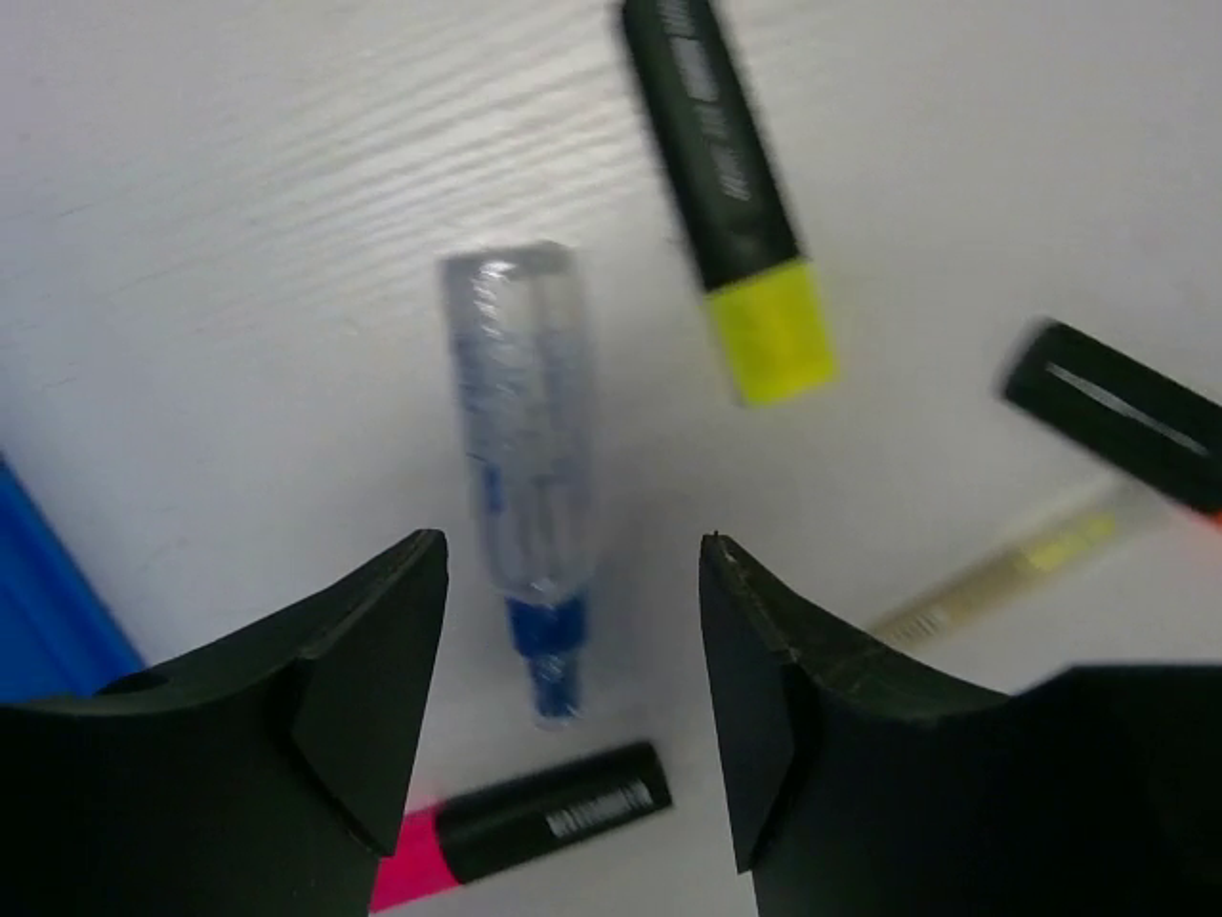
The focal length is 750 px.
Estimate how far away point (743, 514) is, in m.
0.221
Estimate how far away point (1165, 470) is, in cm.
20.6
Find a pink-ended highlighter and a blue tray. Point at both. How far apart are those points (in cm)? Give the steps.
Pink-ended highlighter: at (493, 830), depth ≈ 23.3 cm
Blue tray: at (62, 644), depth ≈ 21.3 cm
Gap across the image ≈ 13.6 cm
Depth gap = 23.3 − 21.3 = 2.0 cm
Straight-line distance = √(gap across the image² + depth gap²) = √(13.6² + 2.0²) = 13.7 cm
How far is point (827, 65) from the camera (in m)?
0.189
